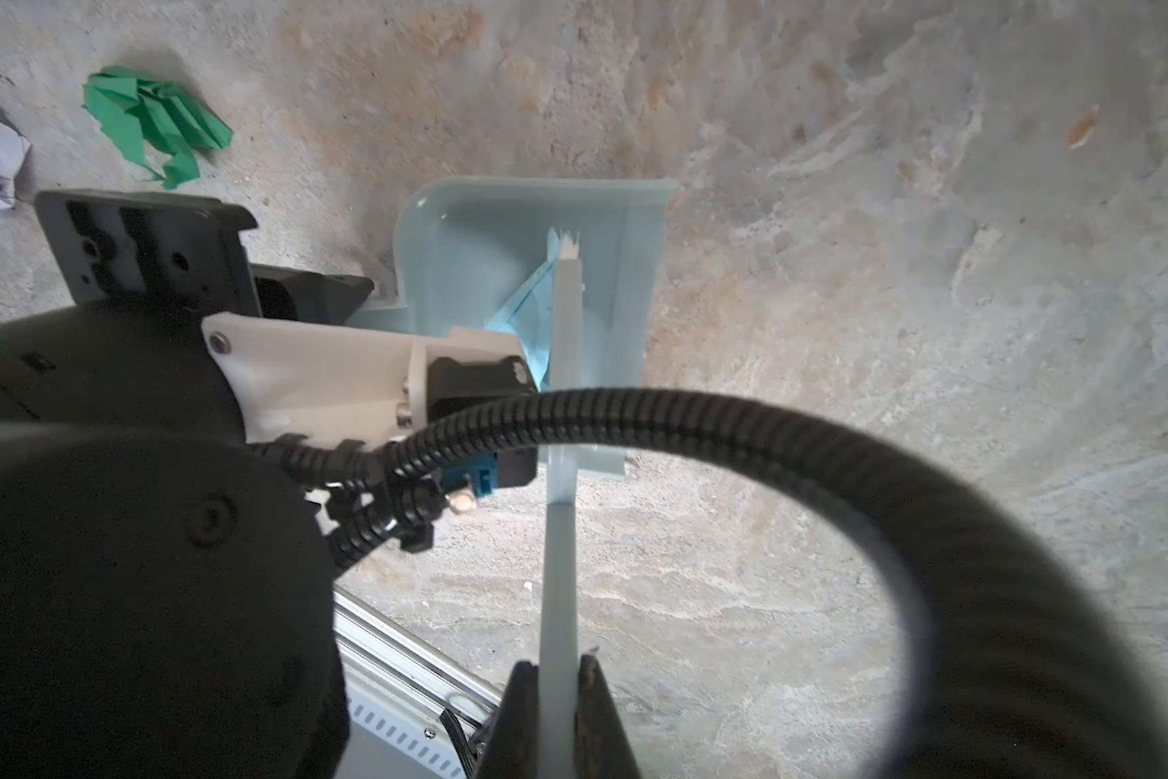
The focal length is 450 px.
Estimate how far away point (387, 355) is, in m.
0.12
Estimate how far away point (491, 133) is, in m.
0.19
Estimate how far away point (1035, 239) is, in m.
0.17
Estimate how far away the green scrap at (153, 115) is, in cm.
19.8
